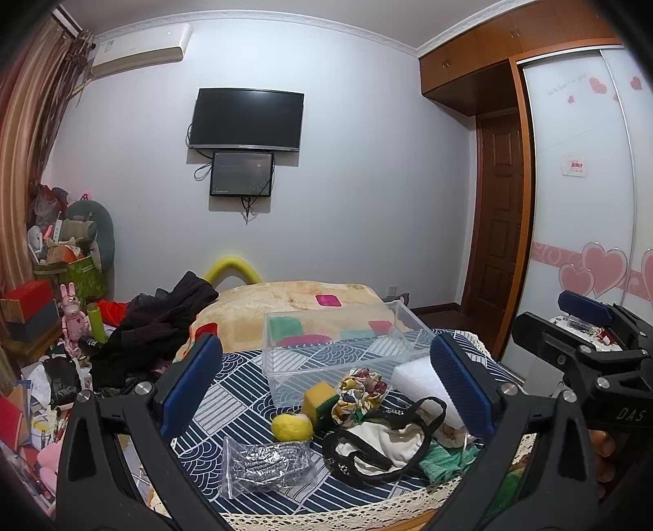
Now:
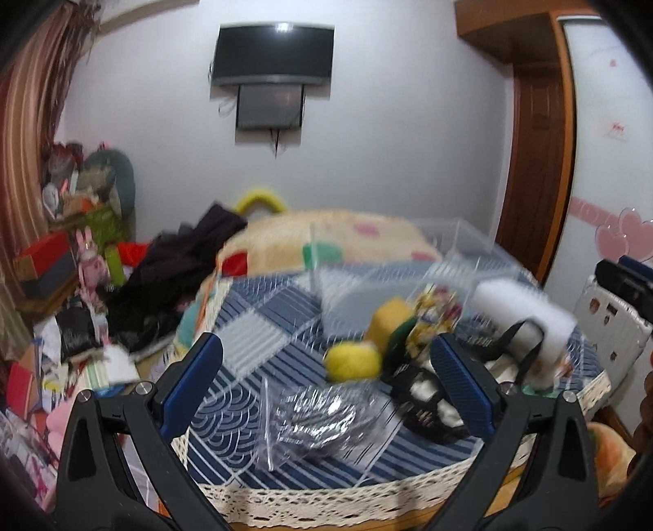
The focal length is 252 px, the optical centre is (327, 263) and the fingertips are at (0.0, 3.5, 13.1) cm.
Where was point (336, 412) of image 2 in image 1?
[275, 462]
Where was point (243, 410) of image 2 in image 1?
[212, 458]
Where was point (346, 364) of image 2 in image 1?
[284, 429]
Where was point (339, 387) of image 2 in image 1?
[278, 445]
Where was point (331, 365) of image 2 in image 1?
[274, 430]
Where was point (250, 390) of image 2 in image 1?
[217, 445]
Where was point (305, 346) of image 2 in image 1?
[258, 414]
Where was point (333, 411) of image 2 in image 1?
[273, 461]
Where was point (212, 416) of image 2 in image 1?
[190, 462]
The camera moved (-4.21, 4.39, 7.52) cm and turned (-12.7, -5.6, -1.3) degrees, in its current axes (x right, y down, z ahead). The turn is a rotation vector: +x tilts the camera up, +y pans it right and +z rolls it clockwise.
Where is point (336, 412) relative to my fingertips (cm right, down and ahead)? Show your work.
Same point in image 1: (275, 462)
Lens distortion: too large to triangulate
Estimated depth ≈ 16.1 cm
Right of the camera ≈ 0.7 cm
Down from the camera ≈ 10.9 cm
Offset = (right, down, depth) - fingertips = (0.7, 10.9, 16.1) - (0.0, 3.5, 13.1) = (0.7, 7.4, 3.0) cm
If I closed now, would that point be between the fingertips? no
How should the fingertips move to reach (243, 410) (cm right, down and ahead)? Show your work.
Same point in image 1: (212, 458)
Lens distortion: too large to triangulate
Estimated depth ≈ 18.5 cm
Right of the camera ≈ -7.4 cm
Down from the camera ≈ 12.9 cm
Offset = (right, down, depth) - fingertips = (-7.4, 12.9, 18.5) - (0.0, 3.5, 13.1) = (-7.4, 9.4, 5.4) cm
If I closed now, would that point be between the fingertips? no
